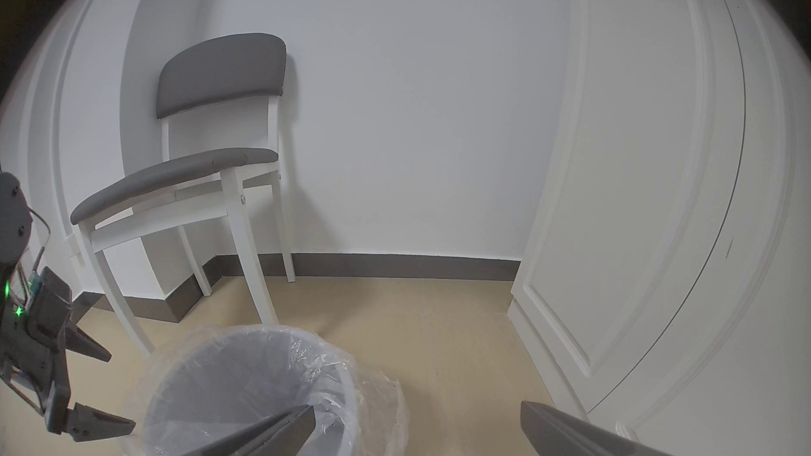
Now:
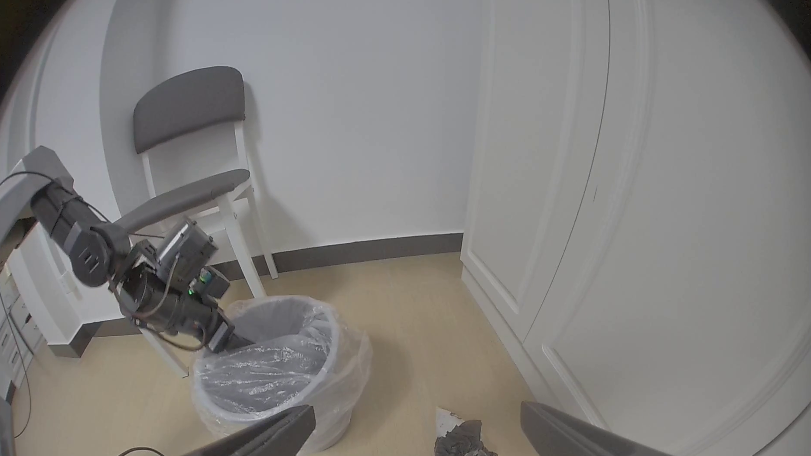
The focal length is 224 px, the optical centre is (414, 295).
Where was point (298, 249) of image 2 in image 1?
[322, 252]
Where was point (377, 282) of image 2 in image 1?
[409, 305]
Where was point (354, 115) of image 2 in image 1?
[410, 106]
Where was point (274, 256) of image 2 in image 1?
[293, 256]
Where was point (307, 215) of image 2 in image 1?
[338, 215]
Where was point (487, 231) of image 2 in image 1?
[559, 266]
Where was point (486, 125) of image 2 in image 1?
[573, 137]
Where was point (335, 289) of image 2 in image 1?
[359, 307]
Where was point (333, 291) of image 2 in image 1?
[357, 307]
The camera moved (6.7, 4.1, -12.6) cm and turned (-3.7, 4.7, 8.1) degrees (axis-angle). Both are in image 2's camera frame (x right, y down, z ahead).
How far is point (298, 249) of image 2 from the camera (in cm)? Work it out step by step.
In image 1: (322, 252)
Lens distortion: too large to triangulate
Depth by eye ≈ 82.7 cm
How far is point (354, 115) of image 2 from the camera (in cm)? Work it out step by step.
In image 1: (410, 106)
Lens distortion: too large to triangulate
Depth by eye ≈ 59.0 cm
